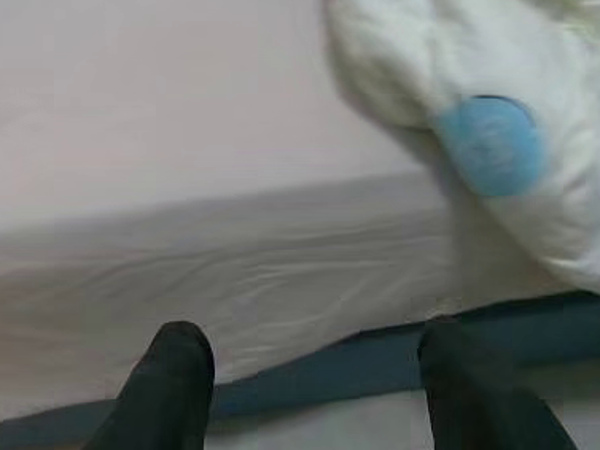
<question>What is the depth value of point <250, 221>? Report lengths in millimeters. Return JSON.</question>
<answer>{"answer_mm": 491}</answer>
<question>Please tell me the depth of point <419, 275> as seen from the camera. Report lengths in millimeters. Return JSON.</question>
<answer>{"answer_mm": 546}</answer>
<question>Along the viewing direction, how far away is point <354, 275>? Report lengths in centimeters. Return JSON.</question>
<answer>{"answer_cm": 53.9}</answer>
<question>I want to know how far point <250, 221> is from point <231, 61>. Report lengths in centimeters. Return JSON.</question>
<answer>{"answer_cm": 15.4}</answer>
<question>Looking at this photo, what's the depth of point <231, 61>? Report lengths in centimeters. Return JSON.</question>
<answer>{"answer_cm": 56.0}</answer>
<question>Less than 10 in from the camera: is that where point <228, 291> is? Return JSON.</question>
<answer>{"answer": false}</answer>
